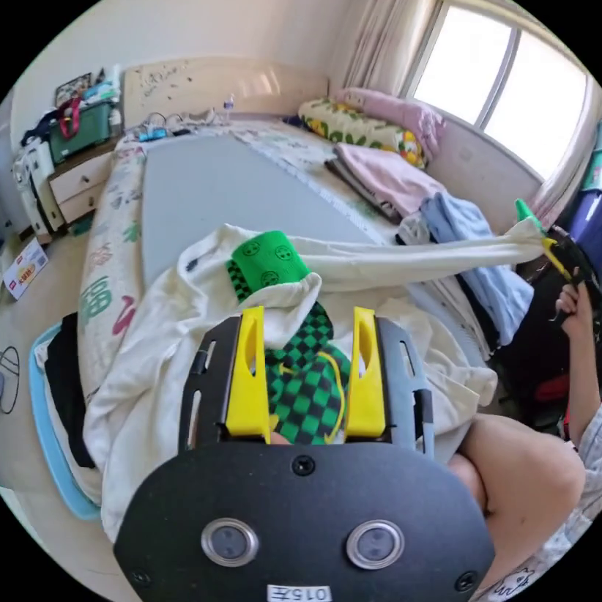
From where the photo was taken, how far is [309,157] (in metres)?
0.803

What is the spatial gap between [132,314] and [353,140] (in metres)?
1.436

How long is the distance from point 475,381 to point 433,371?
0.317 ft

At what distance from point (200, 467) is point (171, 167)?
859 millimetres

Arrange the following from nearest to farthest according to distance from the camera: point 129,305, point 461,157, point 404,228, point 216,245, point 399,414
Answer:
point 399,414 < point 129,305 < point 216,245 < point 404,228 < point 461,157

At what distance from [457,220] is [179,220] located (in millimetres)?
617

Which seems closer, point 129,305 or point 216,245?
point 129,305

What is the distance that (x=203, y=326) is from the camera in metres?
0.244

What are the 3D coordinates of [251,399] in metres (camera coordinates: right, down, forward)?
(-0.018, 0.036, 0.069)

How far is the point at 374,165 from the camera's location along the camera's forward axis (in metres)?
0.624

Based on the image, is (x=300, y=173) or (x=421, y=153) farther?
(x=421, y=153)

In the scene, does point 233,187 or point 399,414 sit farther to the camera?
point 233,187

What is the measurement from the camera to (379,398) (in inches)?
2.65

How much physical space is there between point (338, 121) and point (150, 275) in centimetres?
152.3

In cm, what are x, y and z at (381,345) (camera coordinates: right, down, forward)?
(3.6, 2.0, 8.8)

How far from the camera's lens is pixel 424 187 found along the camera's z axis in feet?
1.855

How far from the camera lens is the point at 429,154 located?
1.135 metres

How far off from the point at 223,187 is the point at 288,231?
266mm

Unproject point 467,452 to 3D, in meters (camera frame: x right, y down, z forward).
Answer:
(0.247, 0.227, 0.191)

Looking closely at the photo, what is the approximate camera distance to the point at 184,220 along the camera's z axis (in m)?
0.374

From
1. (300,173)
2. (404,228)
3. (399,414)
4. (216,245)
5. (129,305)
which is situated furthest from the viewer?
(300,173)

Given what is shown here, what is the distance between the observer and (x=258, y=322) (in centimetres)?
10.4

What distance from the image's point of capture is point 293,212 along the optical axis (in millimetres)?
447
